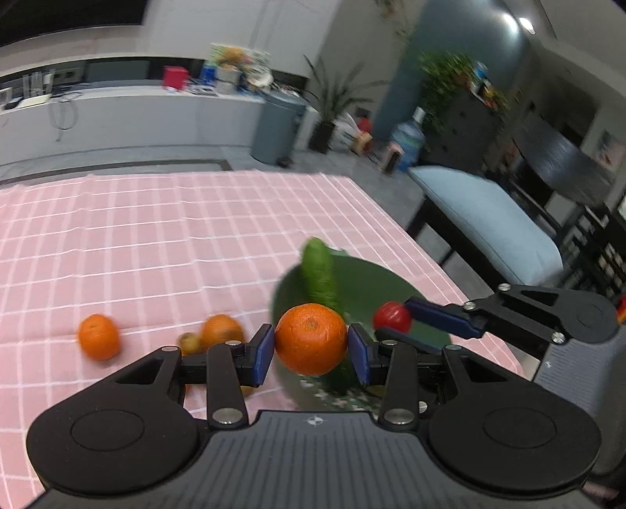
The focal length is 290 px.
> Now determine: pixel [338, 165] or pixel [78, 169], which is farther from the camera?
Pixel [338, 165]
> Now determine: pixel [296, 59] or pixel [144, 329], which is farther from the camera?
Pixel [296, 59]
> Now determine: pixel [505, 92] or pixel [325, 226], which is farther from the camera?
Pixel [505, 92]
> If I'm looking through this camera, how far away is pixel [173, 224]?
38.5 cm
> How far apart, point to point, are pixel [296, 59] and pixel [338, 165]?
80.5 cm
